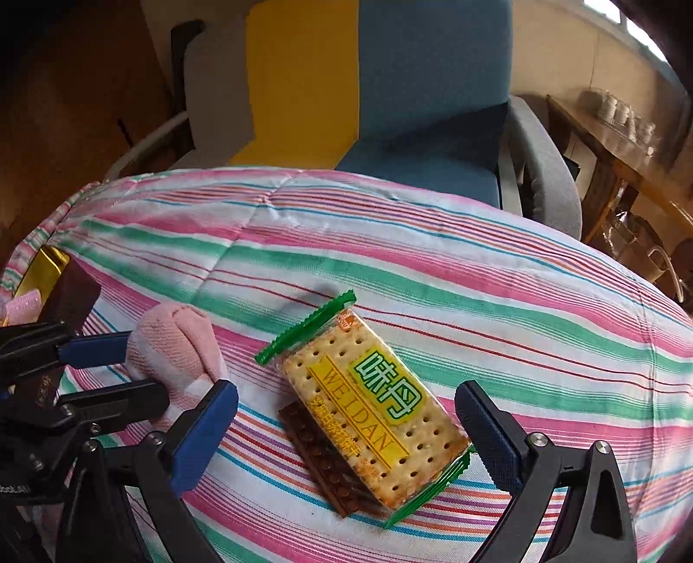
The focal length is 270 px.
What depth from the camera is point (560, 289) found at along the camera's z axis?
0.137 meters

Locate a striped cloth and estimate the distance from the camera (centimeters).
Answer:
(434, 243), 16.7 centimeters

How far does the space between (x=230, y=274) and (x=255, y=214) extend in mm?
62

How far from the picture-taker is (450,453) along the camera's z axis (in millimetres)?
91

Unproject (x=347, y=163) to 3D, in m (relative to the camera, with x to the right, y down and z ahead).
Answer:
(0.003, -0.333, 0.571)

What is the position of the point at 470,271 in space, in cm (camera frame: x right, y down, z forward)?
(7.7, -2.0, 15.2)

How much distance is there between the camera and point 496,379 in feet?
0.388

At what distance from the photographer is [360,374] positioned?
0.112 m

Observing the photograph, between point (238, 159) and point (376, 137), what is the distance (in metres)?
0.451

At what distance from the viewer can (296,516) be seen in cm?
9.6

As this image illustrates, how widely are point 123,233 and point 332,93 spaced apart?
2.035 ft

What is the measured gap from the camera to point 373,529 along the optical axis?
9.0 centimetres

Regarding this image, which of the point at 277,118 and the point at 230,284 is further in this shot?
the point at 277,118

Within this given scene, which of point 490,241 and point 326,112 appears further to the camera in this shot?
point 326,112

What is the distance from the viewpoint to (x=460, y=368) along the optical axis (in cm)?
12.4

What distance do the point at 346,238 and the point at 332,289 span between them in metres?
0.041

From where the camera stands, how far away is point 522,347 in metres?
0.124

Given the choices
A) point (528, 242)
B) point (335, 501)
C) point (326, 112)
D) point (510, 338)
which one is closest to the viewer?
point (335, 501)
